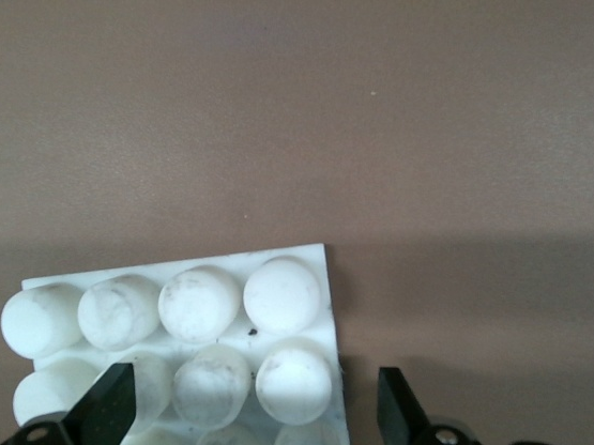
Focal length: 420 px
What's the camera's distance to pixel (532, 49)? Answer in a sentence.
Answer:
Pixel (532, 49) is at a depth of 154 millimeters.
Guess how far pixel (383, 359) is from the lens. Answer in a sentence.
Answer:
From where the picture was taken, pixel (383, 359) is about 162 millimeters away.
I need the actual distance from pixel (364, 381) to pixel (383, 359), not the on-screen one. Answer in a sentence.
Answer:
The distance of pixel (364, 381) from pixel (383, 359) is about 12 millimeters.
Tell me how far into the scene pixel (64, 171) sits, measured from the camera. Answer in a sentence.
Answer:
From the lens, pixel (64, 171) is about 173 millimeters away.
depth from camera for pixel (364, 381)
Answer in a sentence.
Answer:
The estimated depth of pixel (364, 381) from the camera is 163 millimeters.
